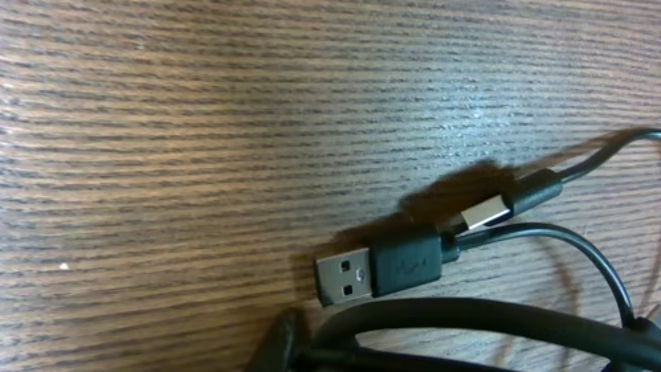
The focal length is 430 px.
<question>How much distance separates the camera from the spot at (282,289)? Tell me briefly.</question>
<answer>Depth: 9.5cm.</answer>
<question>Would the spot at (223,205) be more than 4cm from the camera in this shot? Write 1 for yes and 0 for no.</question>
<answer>1</answer>
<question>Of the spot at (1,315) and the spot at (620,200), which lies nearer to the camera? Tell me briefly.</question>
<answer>The nearer one is the spot at (1,315).</answer>
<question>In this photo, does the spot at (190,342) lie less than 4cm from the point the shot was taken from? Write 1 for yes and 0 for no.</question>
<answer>0</answer>
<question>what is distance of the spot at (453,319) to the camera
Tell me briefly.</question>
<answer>It's about 7.7cm away.</answer>
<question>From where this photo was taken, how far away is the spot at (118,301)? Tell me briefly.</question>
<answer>Roughly 8.1cm from the viewpoint.</answer>
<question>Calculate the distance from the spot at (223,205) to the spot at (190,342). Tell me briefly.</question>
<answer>The distance is about 3.0cm.</answer>
